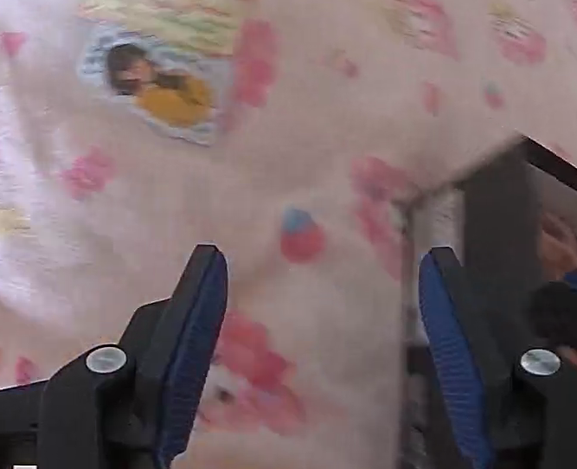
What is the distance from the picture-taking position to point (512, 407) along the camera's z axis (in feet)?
0.245

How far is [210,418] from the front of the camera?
0.795 ft

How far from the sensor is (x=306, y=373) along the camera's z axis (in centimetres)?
27.3

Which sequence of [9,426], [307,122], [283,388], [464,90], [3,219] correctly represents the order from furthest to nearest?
[464,90]
[307,122]
[283,388]
[3,219]
[9,426]

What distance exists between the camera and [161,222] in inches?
10.48

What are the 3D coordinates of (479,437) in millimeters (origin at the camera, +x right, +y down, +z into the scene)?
(28, 32, 73)

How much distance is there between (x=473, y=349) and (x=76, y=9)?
287 millimetres

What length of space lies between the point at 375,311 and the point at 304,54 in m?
0.175

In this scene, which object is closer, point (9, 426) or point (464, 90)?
point (9, 426)

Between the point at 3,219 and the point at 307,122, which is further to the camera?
the point at 307,122

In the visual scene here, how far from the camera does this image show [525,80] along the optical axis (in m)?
0.475

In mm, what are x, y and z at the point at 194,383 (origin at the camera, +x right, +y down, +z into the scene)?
(-17, 27, 91)

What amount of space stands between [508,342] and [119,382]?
6.3cm

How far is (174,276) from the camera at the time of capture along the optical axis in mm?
260

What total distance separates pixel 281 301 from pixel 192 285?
0.181 metres

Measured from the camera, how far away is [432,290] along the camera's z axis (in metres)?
0.106

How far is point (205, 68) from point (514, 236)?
20.3 cm

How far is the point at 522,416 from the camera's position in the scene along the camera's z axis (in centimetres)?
7.3

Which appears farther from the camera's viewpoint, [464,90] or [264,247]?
[464,90]

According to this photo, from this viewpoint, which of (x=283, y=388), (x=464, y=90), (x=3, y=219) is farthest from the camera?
(x=464, y=90)

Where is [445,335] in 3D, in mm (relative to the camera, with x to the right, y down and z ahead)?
(29, 20, 95)

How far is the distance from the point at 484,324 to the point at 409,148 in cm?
29.2

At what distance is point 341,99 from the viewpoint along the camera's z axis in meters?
0.349
